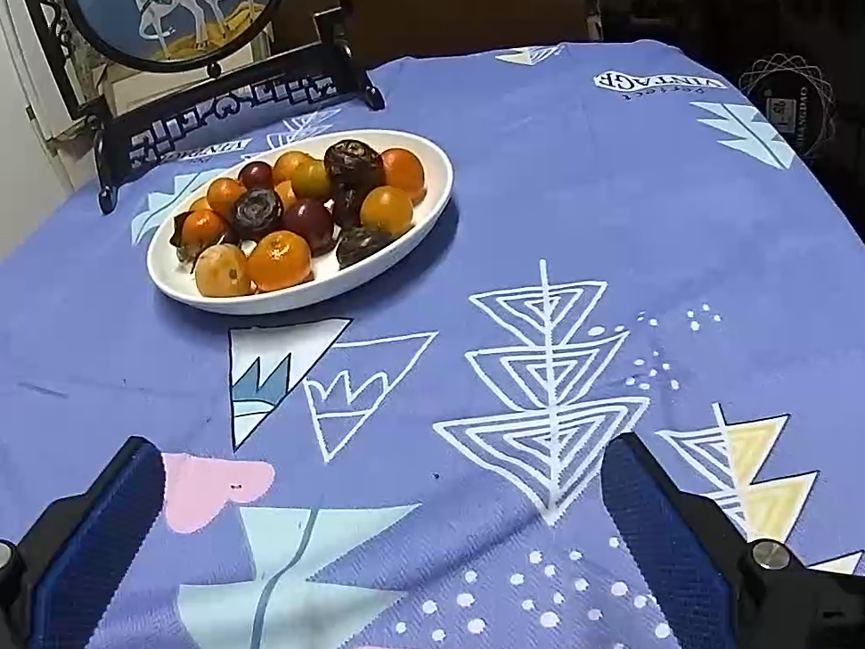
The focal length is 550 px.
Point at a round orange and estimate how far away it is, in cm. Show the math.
Location: (280, 260)
Edges: (247, 267), (310, 252)
Span in the image = sqrt((310 - 247)^2 + (267 - 252)^2) = 65 px
True span ≈ 4.5 cm
Distance from the camera = focal length * true span / span in the image = 550 * 4.5 / 65 = 38.1 cm
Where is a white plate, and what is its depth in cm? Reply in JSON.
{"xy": [245, 304], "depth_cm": 34.1}
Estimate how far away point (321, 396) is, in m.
0.31
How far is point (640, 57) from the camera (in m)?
0.66
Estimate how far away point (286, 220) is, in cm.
40.0
